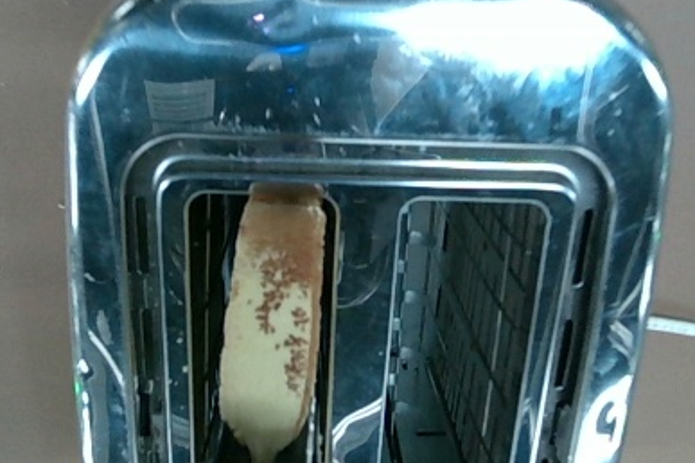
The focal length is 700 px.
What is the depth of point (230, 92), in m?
0.156
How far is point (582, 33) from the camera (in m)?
0.154
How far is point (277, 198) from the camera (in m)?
0.160
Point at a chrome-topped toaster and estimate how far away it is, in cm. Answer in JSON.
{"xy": [469, 103], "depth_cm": 15.6}
